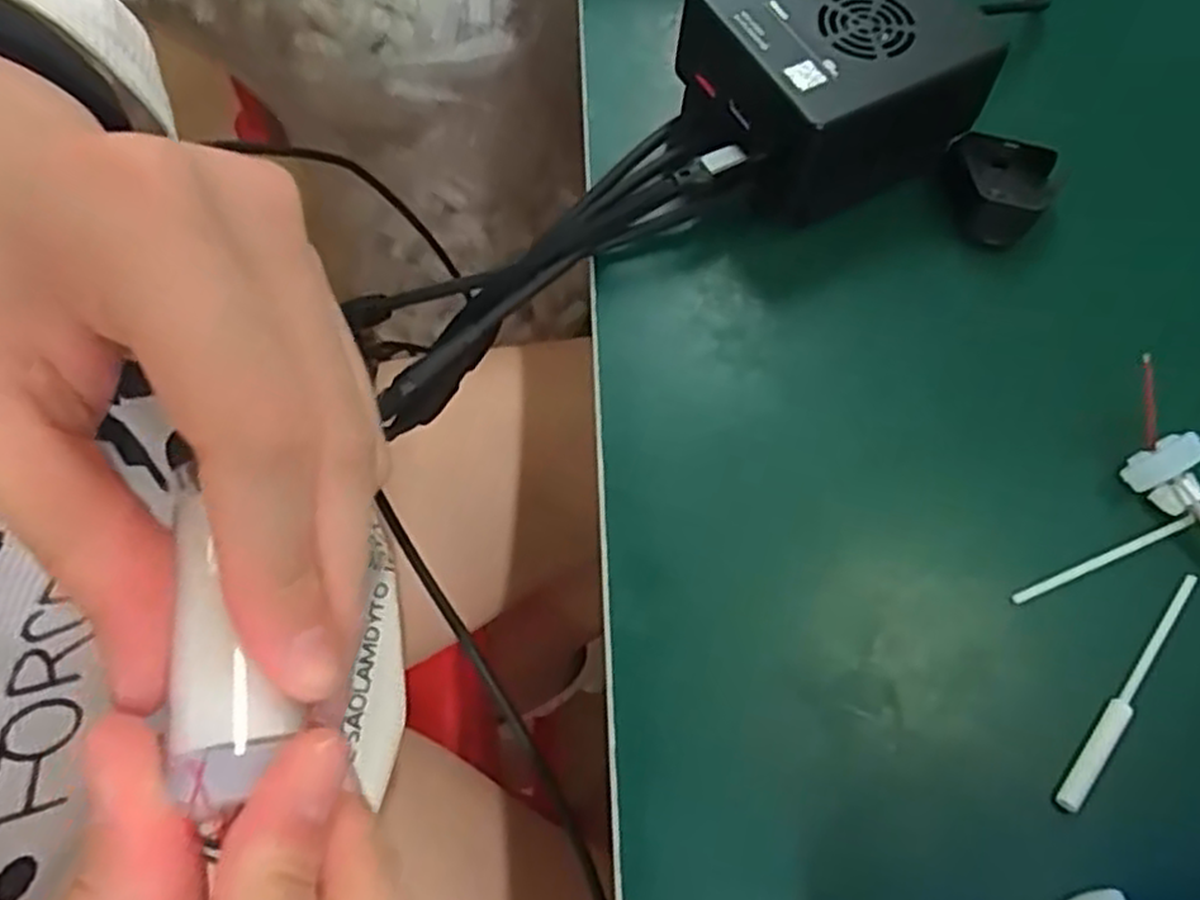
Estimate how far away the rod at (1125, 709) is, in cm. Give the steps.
Opposite edges: (1198, 577), (1062, 811)
Actual span: about 6.8 cm
Apparent span = sqrt((1198 - 1062)^2 + (811 - 577)^2) = 271 px
Focal length: about 810 px
Distance = focal length * actual span / apparent span = 810 * 6.8 / 271 = 20.3 cm
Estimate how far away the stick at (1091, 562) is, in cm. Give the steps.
Opposite edges: (1011, 602), (1192, 520)
Actual span: about 5.5 cm
Apparent span = sqrt((1192 - 1011)^2 + (602 - 520)^2) = 199 px
Distance = focal length * actual span / apparent span = 810 * 5.5 / 199 = 22.4 cm
